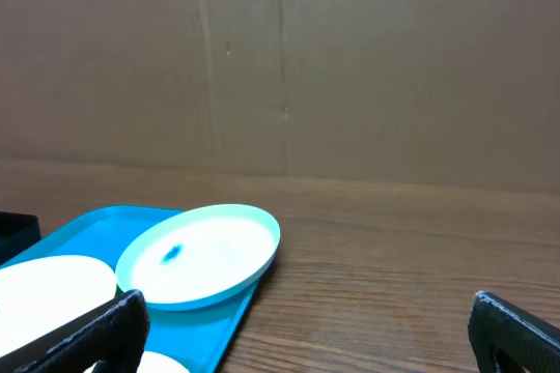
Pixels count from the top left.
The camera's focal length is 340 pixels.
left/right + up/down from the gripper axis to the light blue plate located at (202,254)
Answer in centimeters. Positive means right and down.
-13.0, 17.8
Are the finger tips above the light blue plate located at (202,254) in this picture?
no
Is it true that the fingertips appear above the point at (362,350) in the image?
yes
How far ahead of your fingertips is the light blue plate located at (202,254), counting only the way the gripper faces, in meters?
0.269
